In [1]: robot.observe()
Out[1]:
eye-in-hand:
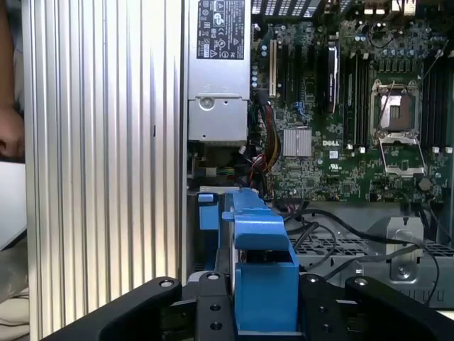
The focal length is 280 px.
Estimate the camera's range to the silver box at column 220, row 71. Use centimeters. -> 29.9 centimeters
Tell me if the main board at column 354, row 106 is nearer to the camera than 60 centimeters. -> yes
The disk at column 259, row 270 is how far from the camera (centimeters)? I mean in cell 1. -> 9.6 centimeters
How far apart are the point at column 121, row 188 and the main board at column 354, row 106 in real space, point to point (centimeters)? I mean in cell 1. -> 39.2 centimeters
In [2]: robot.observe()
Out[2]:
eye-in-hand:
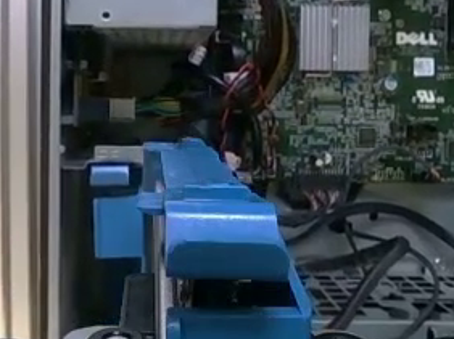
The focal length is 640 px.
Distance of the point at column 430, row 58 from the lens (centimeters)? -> 41.6 centimeters
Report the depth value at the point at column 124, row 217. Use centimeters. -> 27.2 centimeters
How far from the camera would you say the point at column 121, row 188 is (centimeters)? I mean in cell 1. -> 47.2 centimeters
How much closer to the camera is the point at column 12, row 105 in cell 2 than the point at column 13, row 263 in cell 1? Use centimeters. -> 7.4 centimeters
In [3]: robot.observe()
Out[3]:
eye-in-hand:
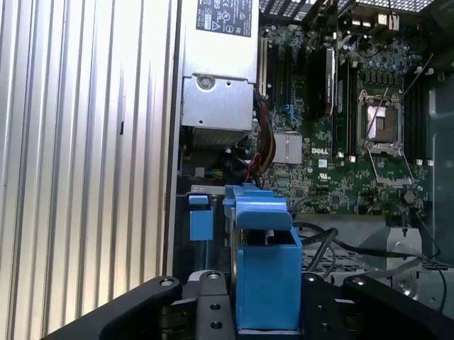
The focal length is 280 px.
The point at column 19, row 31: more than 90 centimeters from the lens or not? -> no
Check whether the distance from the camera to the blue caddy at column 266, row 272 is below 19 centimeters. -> yes
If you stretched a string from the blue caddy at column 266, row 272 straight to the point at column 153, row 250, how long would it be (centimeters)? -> 32.4 centimeters
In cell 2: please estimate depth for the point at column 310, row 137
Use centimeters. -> 41.4 centimeters
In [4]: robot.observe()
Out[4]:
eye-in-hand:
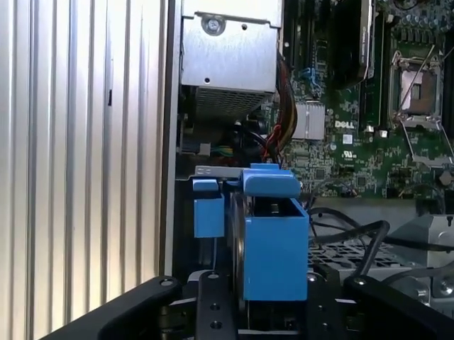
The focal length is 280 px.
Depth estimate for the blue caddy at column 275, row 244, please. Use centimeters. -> 9.7 centimeters
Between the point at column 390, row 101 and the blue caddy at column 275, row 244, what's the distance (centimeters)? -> 34.6 centimeters
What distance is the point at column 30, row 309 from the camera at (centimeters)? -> 31.5 centimeters
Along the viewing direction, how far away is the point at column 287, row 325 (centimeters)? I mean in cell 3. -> 9.7 centimeters
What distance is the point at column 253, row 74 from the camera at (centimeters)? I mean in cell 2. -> 34.9 centimeters
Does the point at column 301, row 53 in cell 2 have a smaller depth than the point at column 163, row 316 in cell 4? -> no
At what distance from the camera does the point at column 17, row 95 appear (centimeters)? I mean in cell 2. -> 41.5 centimeters
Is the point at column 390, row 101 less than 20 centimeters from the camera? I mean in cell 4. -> no
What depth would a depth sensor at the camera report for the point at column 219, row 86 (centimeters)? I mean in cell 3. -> 24.7 centimeters
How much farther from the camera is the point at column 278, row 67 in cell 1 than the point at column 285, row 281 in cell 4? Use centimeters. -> 33.8 centimeters
